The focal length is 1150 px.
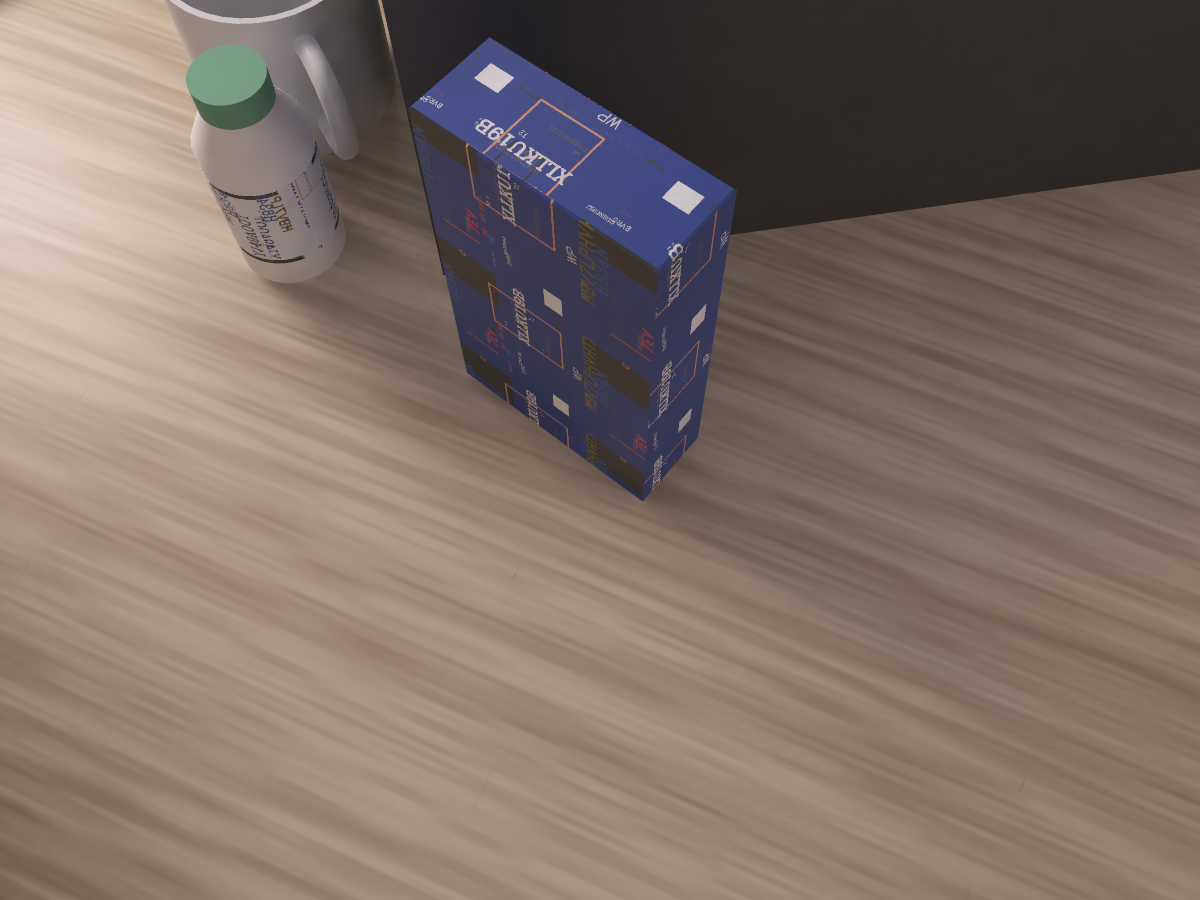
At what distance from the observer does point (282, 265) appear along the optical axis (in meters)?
0.500

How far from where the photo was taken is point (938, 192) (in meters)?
0.518

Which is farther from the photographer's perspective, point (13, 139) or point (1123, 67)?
point (13, 139)

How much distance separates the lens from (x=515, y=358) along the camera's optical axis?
1.443 ft

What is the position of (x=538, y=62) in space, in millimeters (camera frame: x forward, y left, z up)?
(408, 22, 137)

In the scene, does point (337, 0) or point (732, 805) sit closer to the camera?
point (732, 805)

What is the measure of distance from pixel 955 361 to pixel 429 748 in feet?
0.883

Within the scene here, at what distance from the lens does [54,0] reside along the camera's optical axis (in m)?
0.588

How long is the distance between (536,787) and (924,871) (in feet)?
0.457

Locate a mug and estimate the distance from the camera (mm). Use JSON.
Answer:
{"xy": [304, 52], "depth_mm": 474}

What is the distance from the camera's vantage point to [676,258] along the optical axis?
32.4 cm

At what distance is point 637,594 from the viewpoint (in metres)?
0.448

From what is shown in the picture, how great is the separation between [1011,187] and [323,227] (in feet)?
1.011

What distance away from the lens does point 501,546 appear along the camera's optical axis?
0.457 meters

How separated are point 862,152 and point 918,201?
5.3 cm

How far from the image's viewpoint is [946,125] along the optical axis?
0.477m

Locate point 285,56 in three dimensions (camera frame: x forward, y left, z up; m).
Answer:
(0.486, 0.133, 0.166)

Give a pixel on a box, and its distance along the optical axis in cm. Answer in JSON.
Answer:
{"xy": [575, 261], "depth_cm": 34.7}

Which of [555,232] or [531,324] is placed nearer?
[555,232]
